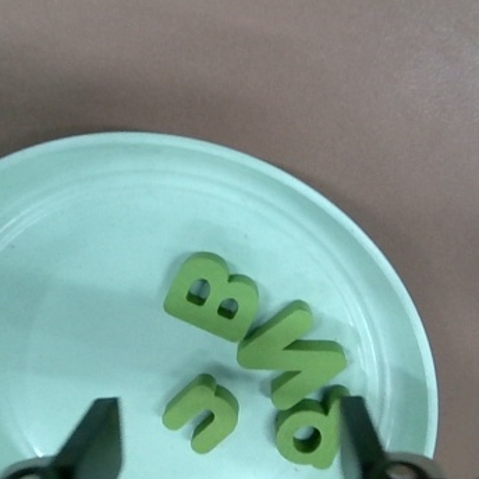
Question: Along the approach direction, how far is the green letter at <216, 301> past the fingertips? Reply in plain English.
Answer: Roughly 2.9 centimetres.

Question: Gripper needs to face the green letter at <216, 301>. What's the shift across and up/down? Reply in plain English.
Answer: Correction is 0.6 centimetres left and 2.8 centimetres up.

